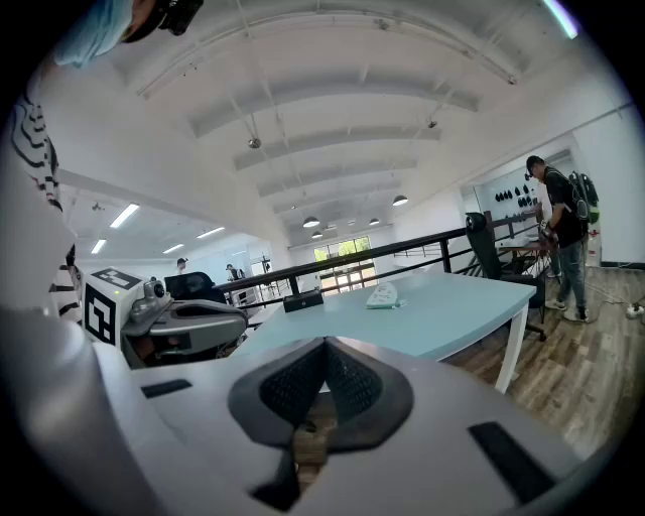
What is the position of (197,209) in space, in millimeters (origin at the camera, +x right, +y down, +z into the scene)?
(-2358, -936, 2237)

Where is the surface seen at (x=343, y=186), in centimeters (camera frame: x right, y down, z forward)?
(68.0, -278.1, 544.6)

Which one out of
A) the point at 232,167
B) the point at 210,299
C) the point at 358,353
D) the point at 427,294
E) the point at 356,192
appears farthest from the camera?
the point at 356,192

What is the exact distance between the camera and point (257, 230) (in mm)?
4563

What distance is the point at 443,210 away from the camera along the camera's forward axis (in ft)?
13.969

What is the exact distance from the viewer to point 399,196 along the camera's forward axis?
4.711m

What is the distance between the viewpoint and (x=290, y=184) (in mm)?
4705

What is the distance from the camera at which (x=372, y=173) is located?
4.950 meters

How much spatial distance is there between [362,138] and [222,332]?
4578mm

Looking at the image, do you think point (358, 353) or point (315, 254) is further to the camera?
point (315, 254)

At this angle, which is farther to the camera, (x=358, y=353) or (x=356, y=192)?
(x=356, y=192)

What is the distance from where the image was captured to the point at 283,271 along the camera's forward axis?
3.996 ft

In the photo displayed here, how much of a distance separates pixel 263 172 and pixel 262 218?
5.135 feet

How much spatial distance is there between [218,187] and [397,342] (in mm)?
3995

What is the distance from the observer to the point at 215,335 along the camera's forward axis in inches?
5.12

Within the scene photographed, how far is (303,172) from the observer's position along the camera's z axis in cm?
435.9

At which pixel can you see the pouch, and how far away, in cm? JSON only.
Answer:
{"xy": [383, 295], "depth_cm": 71.8}

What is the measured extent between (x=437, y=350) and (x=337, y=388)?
0.386 m
